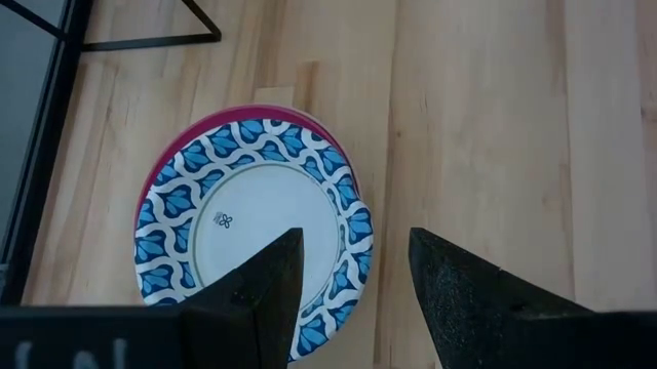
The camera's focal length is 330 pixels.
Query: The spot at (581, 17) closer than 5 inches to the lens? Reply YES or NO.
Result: NO
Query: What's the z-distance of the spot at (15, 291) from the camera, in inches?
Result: approx. 14 inches
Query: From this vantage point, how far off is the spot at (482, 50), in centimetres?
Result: approx. 29 centimetres
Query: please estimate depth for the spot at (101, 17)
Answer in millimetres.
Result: approx. 417 millimetres
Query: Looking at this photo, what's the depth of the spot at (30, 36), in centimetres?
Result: approx. 41 centimetres
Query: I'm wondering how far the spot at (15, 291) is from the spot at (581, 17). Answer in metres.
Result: approx. 0.61 metres
